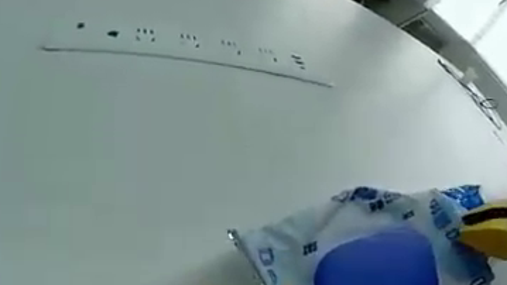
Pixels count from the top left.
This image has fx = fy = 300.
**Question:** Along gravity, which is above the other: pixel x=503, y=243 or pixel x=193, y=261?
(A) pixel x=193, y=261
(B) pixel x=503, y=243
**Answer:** (B)

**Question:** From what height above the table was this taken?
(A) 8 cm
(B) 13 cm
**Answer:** (B)

